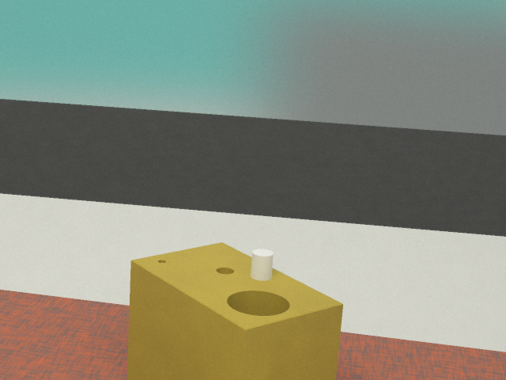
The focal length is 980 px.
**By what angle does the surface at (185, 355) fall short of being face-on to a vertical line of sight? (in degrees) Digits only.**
90

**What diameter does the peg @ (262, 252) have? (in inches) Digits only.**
0.4

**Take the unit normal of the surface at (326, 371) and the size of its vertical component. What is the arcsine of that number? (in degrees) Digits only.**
0

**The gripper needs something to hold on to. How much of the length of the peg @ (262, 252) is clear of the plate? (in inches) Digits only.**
0.5

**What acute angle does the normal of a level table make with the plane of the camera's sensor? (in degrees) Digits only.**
17

